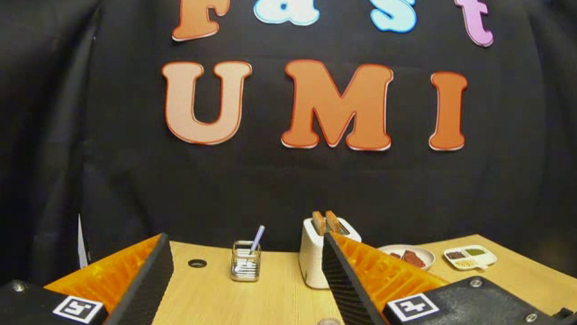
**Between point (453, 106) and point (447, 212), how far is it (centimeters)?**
Just about 44.7 cm.

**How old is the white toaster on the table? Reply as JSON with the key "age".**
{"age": "can't tell from the photo"}

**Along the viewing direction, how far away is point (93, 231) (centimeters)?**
It's roughly 87.3 cm from the lens.

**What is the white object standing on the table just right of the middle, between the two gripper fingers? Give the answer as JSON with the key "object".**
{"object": "toaster"}

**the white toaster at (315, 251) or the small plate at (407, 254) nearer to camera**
The white toaster is nearer.

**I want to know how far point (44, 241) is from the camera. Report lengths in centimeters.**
Estimated at 66.9 cm.

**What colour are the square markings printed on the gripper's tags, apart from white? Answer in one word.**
Black

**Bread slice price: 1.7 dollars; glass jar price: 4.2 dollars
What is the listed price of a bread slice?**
1.7 dollars

